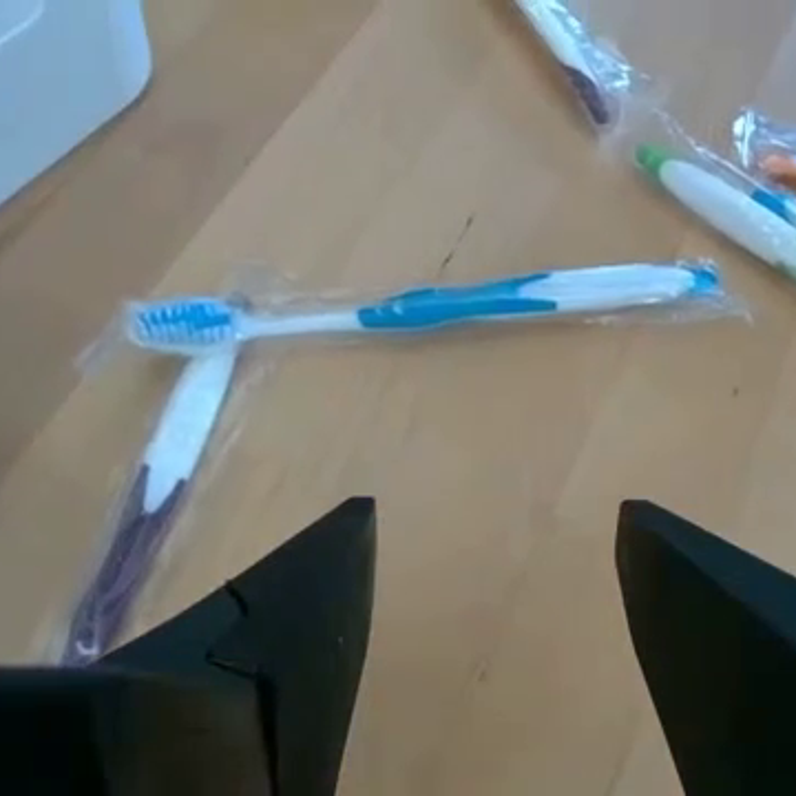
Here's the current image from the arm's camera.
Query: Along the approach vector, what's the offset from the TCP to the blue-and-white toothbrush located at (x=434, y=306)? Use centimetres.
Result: 11.8 cm
